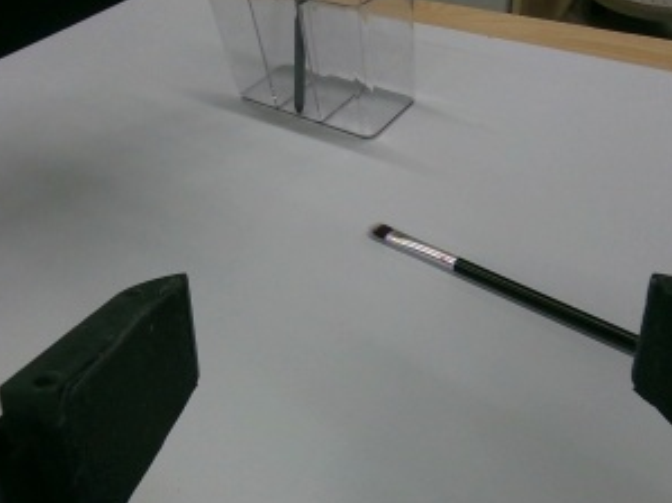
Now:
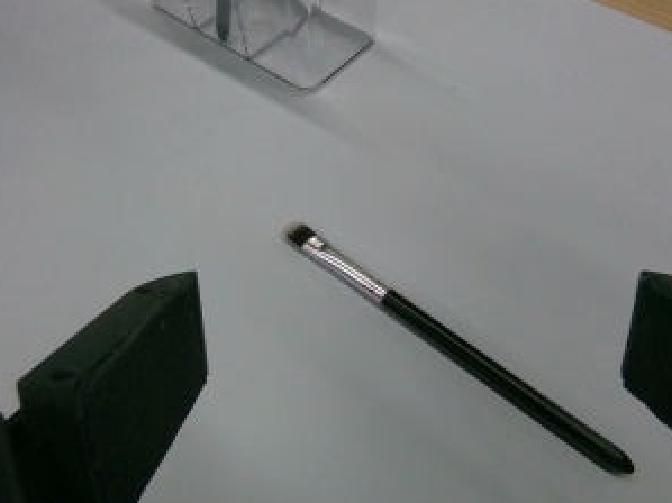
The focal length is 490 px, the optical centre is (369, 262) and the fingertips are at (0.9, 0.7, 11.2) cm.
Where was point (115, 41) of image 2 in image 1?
[217, 123]
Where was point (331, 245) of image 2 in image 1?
[407, 235]
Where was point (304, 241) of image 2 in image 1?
[385, 235]
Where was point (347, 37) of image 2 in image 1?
[393, 100]
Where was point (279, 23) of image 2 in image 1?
[341, 97]
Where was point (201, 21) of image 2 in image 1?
[281, 102]
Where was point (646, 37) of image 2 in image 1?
[631, 73]
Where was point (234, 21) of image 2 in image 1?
[308, 99]
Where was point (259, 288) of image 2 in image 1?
[354, 269]
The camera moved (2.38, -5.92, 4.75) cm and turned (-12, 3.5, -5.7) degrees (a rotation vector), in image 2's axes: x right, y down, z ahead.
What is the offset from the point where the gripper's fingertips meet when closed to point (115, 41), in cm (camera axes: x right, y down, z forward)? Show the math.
Same point in image 1: (217, 123)
Lens distortion: small
With the camera's turn undone = (217, 123) rotated by (12, -3.5, 5.7) degrees = (189, -20)
Shift in x = 189 - 115 = 74 px
Pixels from centre = 189 - 369 = -180 px
Depth = (focal length * move right - pixels from centre * move ahead) / shift = (490 * 2.38 - (-180) * 4.75) / 74 = (1166.2 - (-855)) / 74 = 2021.2 / 74 = 27.3 cm
Right of the camera ~ -14.3 cm
Down from the camera ~ -12.5 cm
From the fingertips = (right, down, depth) - fingertips = (-14.3, -12.5, 27.3) - (0.9, 0.7, 11.2) = (-15.2, -13.2, 16.1) cm
Would the fingertips close on that exact spot? no
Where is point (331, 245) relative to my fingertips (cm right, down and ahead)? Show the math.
Same point in image 1: (407, 235)
Lens distortion: small
With the camera's turn undone = (407, 235) rotated by (12, -3.5, 5.7) degrees = (385, 132)
Shift in y = 132 - 245 = -113 px
Pixels from centre = 132 - 262 = -130 px
Depth = (focal length * move down - pixels from centre * move ahead) / shift = (490 * (-5.92) - (-130) * 4.75) / (-113) = (-2900.8 - (-617.5)) / (-113) = -2283.3 / (-113) = 20.2 cm
Right of the camera = (x - centre x) * depth / focal length = (331 - 369) * 20.2 / 490 = -1.6 cm
Down from the camera = (y - centre y) * depth / focal length = (245 - 262) * 20.2 / 490 = -0.7 cm
From the fingertips = (right, down, depth) - fingertips = (-1.6, -0.7, 20.2) - (0.9, 0.7, 11.2) = (-2.5, -1.4, 9.0) cm
Would the fingertips close on that exact spot? no
